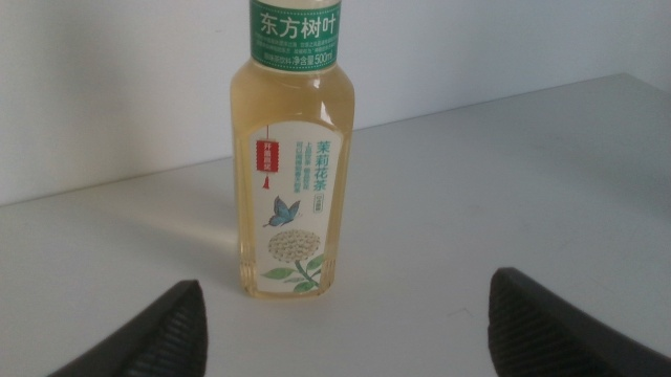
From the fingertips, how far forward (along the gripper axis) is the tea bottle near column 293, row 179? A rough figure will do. ~11 centimetres
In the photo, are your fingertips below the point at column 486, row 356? no
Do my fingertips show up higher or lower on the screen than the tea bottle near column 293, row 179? lower
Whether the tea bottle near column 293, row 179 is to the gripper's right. no
